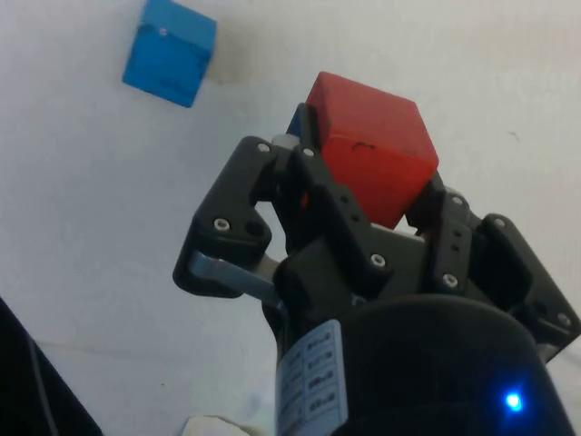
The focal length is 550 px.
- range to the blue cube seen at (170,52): 36.7 cm
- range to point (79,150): 47.5 cm
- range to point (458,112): 46.7 cm
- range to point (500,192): 53.0 cm
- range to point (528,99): 46.2 cm
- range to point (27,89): 43.5 cm
